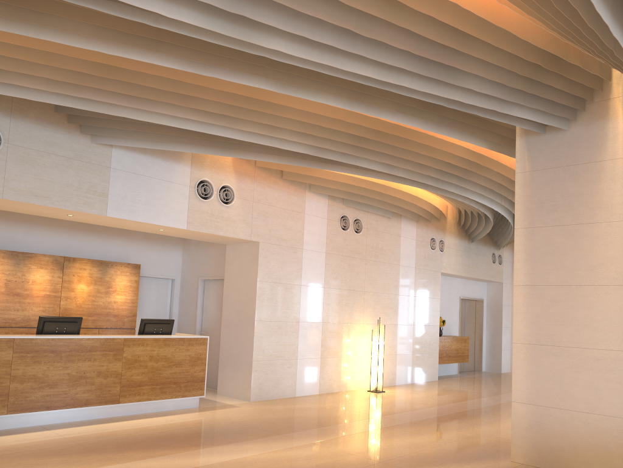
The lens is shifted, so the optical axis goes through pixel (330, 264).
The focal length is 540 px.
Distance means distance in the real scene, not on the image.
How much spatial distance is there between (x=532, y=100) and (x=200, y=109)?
3.50 metres

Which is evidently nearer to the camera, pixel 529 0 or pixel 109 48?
pixel 529 0

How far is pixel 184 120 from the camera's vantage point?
6.18 meters

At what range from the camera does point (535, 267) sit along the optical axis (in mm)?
5774

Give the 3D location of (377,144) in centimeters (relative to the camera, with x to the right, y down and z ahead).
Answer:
(63, -161, 723)

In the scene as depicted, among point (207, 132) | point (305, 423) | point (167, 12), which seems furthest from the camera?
point (305, 423)

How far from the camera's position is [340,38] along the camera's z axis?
431 cm

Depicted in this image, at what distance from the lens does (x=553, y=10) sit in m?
4.02

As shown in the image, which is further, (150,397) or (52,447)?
(150,397)

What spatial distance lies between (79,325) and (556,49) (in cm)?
640

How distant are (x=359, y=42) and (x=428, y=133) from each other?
9.88 ft

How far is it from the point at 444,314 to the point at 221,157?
26.4 feet

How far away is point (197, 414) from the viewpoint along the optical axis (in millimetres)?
7473

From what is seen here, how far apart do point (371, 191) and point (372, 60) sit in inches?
231

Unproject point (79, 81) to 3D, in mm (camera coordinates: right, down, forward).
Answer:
(-2540, -1853, 5465)

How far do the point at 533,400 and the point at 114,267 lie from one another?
23.3 ft

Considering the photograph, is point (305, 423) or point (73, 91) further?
point (305, 423)

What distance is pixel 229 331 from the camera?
364 inches

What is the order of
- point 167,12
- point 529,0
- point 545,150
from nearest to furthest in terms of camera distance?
point 167,12
point 529,0
point 545,150

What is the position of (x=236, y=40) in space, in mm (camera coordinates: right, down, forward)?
(-731, -1758, 4228)

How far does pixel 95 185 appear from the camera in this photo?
22.7 ft

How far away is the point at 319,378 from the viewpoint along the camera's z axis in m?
9.91

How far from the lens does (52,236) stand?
8994mm
